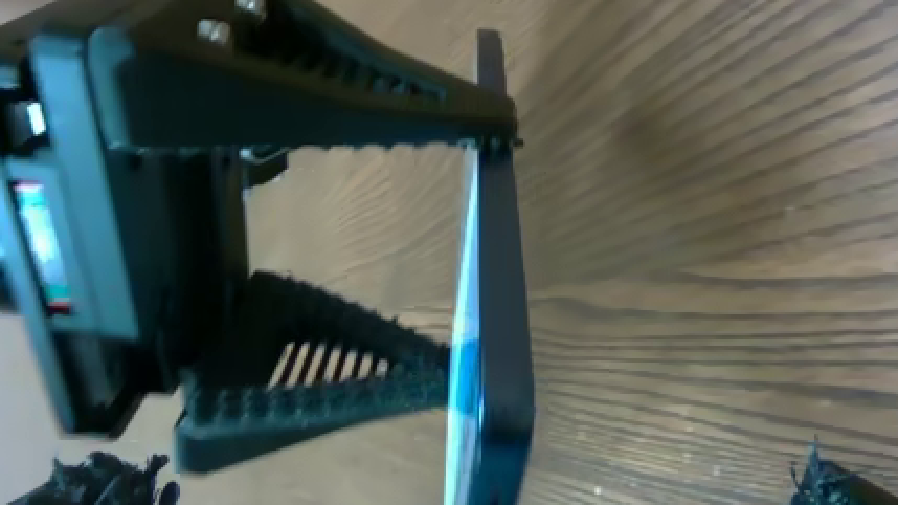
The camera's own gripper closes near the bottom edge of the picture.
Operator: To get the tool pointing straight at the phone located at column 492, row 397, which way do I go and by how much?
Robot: Right 0.2 centimetres; up 1.7 centimetres.
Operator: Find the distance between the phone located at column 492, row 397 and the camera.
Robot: 8.7 centimetres.
